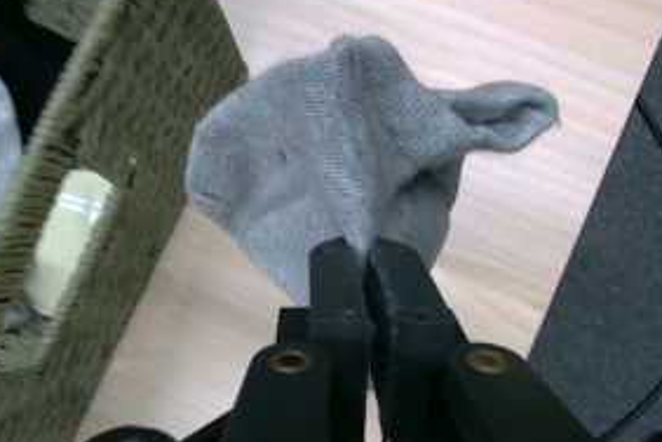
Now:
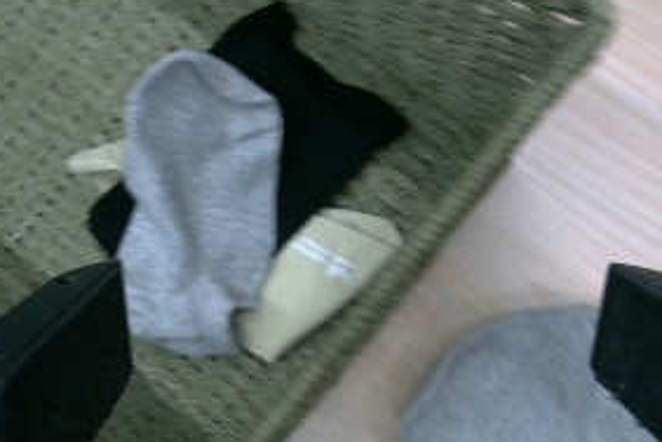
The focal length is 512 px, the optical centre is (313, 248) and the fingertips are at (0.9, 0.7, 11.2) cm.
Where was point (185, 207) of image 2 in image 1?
out of view
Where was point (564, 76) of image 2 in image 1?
out of view
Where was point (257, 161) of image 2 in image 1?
out of view
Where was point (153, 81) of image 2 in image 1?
out of view
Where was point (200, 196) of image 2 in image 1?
out of view
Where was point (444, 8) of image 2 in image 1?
out of view
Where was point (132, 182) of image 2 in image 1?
out of view
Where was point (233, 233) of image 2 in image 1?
out of view
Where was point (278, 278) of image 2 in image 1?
[47, 238]
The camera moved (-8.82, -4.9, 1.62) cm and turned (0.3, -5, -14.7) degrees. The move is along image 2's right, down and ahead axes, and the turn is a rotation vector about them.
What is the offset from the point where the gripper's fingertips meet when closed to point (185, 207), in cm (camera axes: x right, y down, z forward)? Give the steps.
Same point in image 1: out of view, so can't triangulate
Estimated depth: about 22.3 cm
Right of the camera = (x - centre x) * depth / focal length = (185 - 313) * 22.3 / 512 = -5.6 cm
Down from the camera = (y - centre y) * depth / focal length = (207 - 248) * 22.3 / 512 = -1.8 cm
Offset = (right, down, depth) - fingertips = (-5.6, -1.8, 22.3) - (0.9, 0.7, 11.2) = (-6.5, -2.5, 11.1) cm
Between the fingers? no
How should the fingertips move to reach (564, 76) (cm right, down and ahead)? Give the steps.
Same point in image 1: out of view, so can't triangulate
Estimated depth: about 14.4 cm
Right of the camera = (x - centre x) * depth / focal length = (564 - 313) * 14.4 / 512 = 7.1 cm
Down from the camera = (y - centre y) * depth / focal length = (76 - 248) * 14.4 / 512 = -4.8 cm
Offset = (right, down, depth) - fingertips = (7.1, -4.8, 14.4) - (0.9, 0.7, 11.2) = (6.2, -5.5, 3.2) cm
Between the fingers? no
